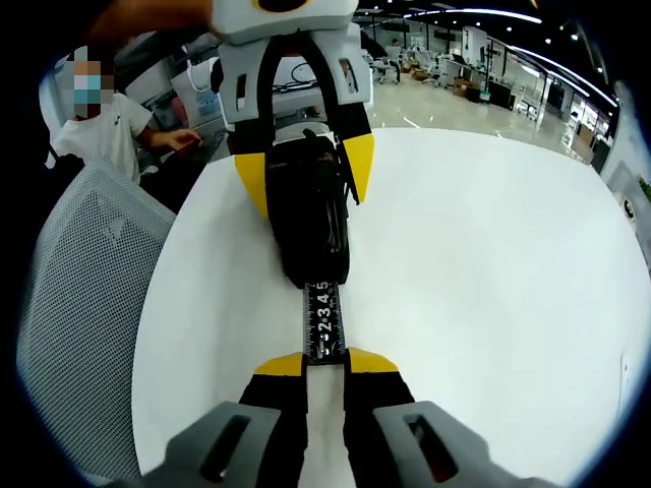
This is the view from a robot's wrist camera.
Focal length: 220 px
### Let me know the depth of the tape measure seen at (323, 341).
12.0 centimeters

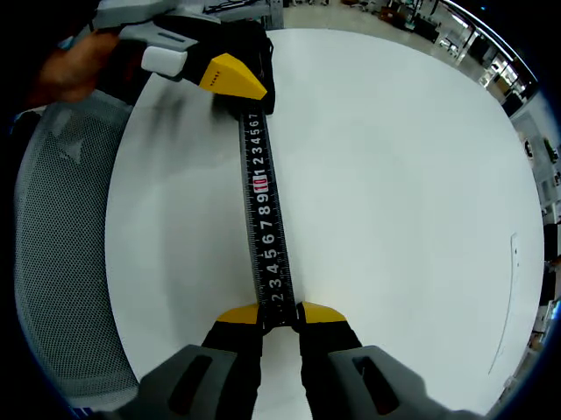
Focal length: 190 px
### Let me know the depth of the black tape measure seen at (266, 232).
11.6 centimeters

